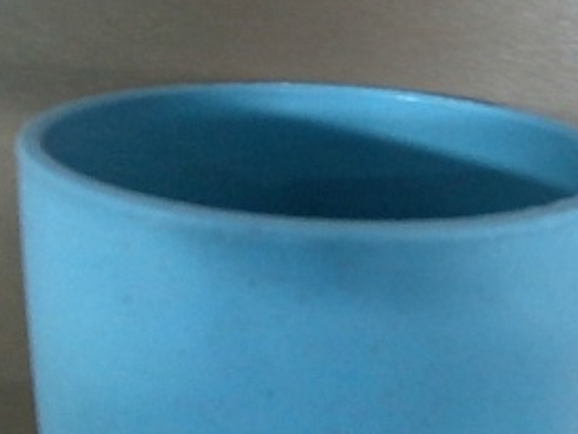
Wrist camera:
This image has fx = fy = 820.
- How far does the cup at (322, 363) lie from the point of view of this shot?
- 0.079 metres
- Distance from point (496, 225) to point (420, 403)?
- 0.019 metres
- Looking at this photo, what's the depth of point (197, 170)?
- 0.135 metres
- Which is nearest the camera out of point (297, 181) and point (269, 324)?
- point (269, 324)
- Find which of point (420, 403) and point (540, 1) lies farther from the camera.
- point (540, 1)
